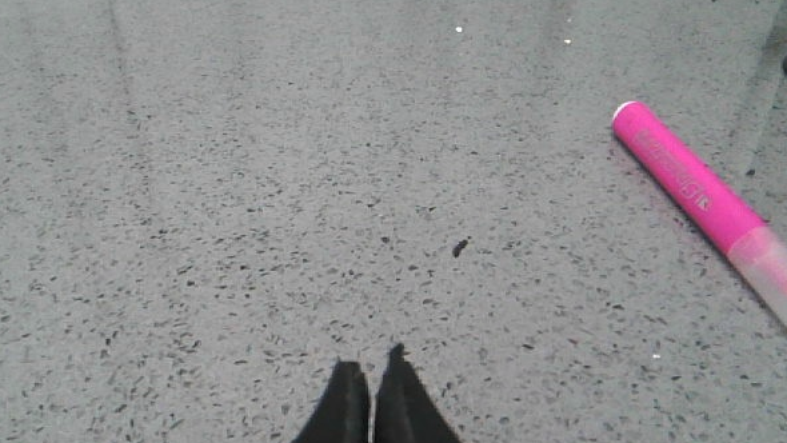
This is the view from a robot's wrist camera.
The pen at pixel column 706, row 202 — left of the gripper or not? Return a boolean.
false
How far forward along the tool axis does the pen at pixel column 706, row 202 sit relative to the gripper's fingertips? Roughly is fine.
Approx. 11 centimetres.
